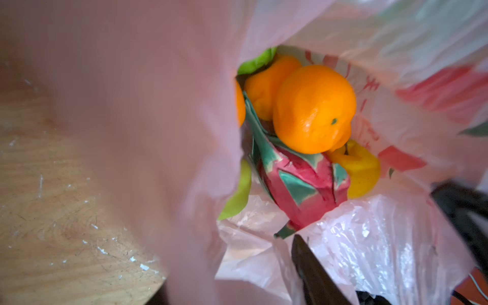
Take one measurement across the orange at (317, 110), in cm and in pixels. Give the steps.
True size ≈ 6.3 cm
Edges: (276, 101), (352, 118)
Size in pixels = √((352 − 276)² + (118 − 101)²) = 78 px
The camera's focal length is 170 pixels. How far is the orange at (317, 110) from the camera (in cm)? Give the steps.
Depth = focal length × true size ÷ size in pixels = 170 × 6.3 ÷ 78 = 13.7 cm
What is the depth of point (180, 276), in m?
0.067
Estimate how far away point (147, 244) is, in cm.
20.5
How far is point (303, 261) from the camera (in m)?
0.075
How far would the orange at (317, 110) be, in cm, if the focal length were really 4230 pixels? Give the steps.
Depth = focal length × true size ÷ size in pixels = 4230 × 6.3 ÷ 78 = 341.7 cm
